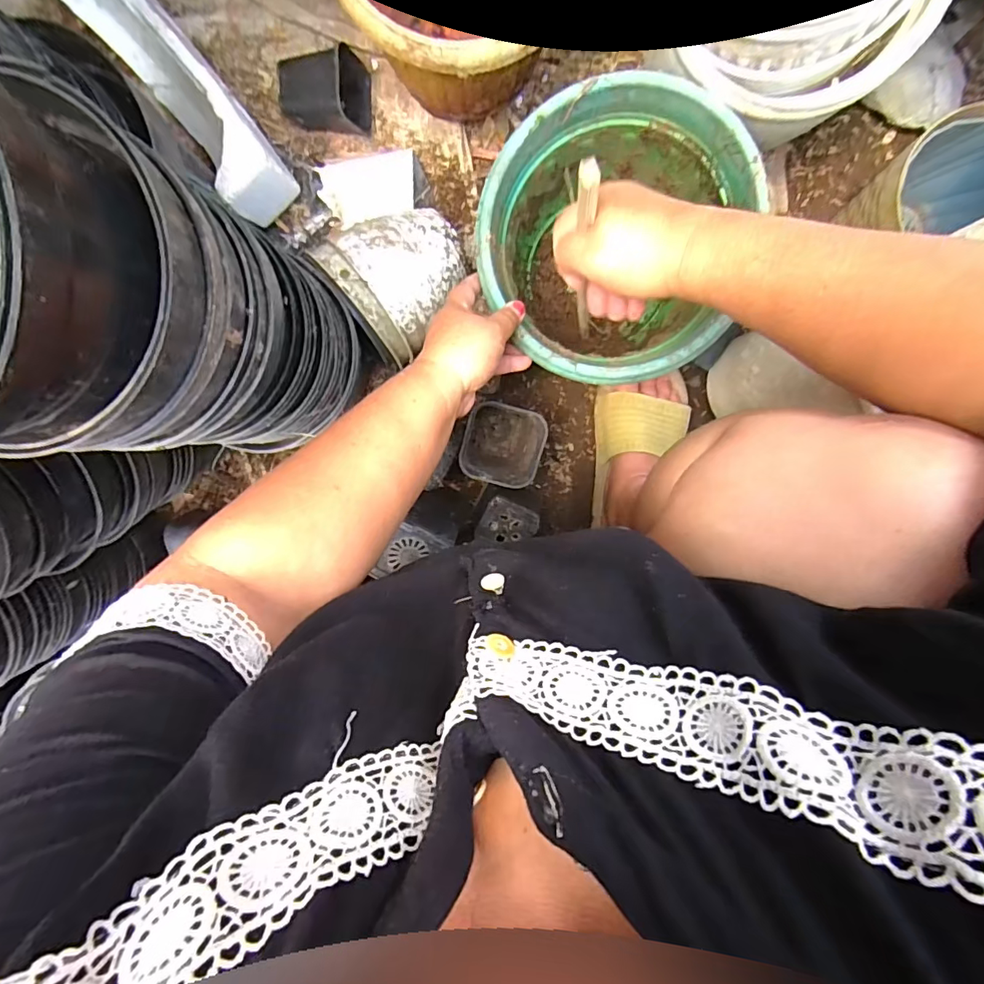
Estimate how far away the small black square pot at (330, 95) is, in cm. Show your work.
Edge pixels: (278, 93), (372, 93)
Actual span ≈ 10.1 cm
Apparent span = 372 − 278 = 94 px
Focal length ≈ 490 px
Depth = focal length × actual span ÷ apparent span = 490 × 10.1 ÷ 94 = 52.6 cm
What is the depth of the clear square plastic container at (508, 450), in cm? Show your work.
Edge pixels: (463, 434), (542, 456)
Actual span ≈ 9.7 cm
Apparent span = √((542 − 463)² + (456 − 434)²) = 82 px
Depth = focal length × actual span ÷ apparent span = 490 × 9.7 ÷ 82 = 58.0 cm
